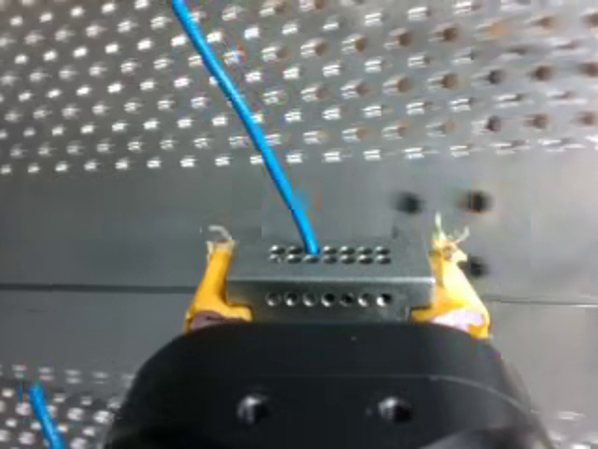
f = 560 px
Between the spot at 34,180 and the grey connector at 326,268, the distance is 0.266 meters.
The additional distance from the camera to the spot at 88,320, beyond the grey connector at 326,268, is 0.217 meters.
Of the spot at 572,311 and the spot at 34,180, the camera is farther from the spot at 34,180.
